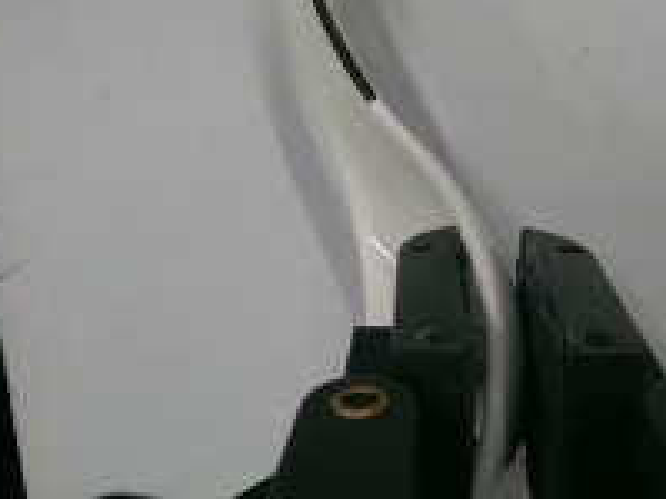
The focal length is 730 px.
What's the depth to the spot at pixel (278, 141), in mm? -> 153
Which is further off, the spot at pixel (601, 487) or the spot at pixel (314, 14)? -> spot at pixel (314, 14)
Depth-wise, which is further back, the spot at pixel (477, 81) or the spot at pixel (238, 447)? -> spot at pixel (477, 81)
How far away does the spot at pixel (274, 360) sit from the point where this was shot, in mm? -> 132
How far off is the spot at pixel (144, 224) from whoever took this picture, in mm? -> 152
